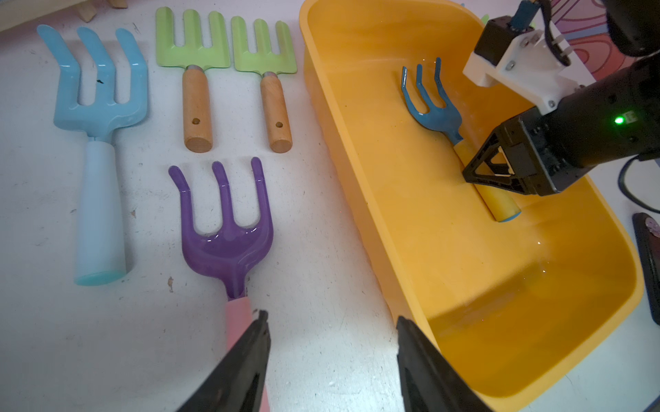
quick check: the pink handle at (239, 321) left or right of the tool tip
It's left for the pink handle at (239, 321).
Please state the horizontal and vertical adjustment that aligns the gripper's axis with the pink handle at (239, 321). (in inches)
The sideways and vertical offset from the gripper's axis to the pink handle at (239, 321) is 2.6 inches to the left and 2.3 inches down.
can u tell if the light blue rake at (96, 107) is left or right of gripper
Left, no doubt.
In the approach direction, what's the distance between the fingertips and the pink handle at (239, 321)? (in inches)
1.9 inches more.
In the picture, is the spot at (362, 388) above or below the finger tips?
The spot at (362, 388) appears below the finger tips in the picture.
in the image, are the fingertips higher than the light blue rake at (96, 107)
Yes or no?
No.
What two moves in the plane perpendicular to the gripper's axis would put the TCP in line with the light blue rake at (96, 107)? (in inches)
It's 7.9 inches to the left and 2.6 inches up.
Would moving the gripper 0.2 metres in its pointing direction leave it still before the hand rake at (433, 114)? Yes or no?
yes
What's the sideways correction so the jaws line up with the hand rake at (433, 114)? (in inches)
Looks like 5.3 inches to the right.
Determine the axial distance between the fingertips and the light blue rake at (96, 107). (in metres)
It's 0.150 metres.
